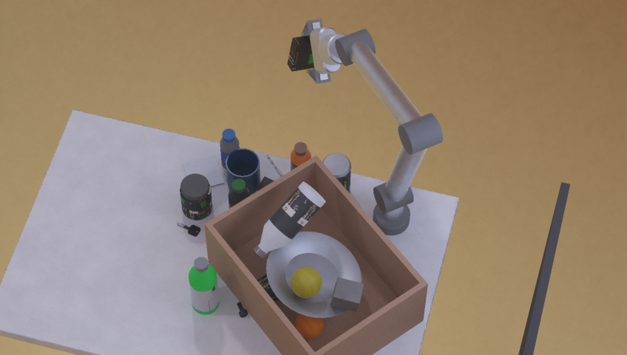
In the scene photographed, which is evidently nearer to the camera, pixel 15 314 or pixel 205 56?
pixel 15 314

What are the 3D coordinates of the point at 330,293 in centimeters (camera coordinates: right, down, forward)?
(3.6, 25.2, 357.3)

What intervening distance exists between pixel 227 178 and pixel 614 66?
1.695m

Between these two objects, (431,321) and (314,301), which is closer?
(314,301)

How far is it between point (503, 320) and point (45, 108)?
1.501 m

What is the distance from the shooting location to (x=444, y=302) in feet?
15.070

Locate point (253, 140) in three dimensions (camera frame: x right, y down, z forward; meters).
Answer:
(-0.178, -0.110, 4.875)

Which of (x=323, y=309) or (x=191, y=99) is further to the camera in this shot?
(x=191, y=99)

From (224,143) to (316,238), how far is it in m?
0.326

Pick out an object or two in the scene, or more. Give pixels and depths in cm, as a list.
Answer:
- block [347,294]: 351.0 cm
- jar [196,197]: 368.3 cm

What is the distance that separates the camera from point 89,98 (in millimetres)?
4951

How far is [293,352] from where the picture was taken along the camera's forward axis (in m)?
3.501

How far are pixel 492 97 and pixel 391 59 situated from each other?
32.9 centimetres

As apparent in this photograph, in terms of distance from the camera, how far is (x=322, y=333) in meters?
3.614

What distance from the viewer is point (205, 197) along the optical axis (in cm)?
370.2

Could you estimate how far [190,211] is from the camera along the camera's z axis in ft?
12.239

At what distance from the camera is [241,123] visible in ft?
16.092

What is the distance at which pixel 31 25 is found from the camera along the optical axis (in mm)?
5094
